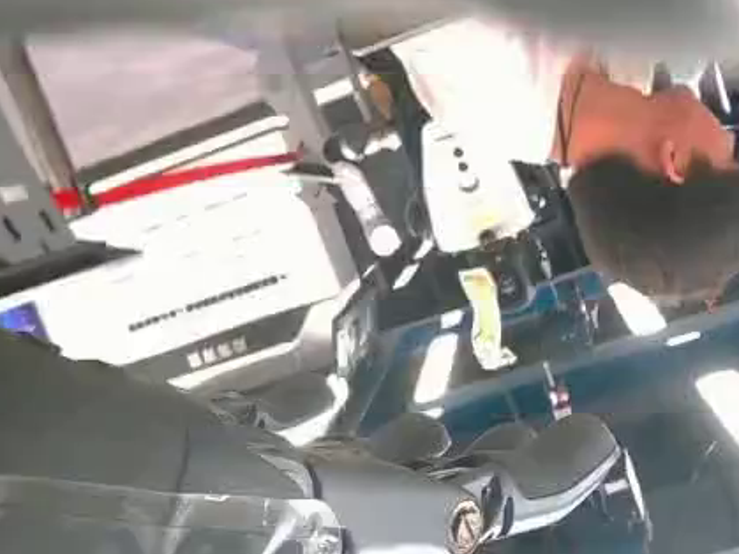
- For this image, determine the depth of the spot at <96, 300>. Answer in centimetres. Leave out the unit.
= 725.1
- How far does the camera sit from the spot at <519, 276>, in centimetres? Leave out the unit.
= 226.3
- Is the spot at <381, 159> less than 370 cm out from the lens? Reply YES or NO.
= YES
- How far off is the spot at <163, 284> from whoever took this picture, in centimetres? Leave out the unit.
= 715.5
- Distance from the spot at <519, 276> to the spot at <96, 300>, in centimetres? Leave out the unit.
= 579.7
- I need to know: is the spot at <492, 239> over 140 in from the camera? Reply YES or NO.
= NO
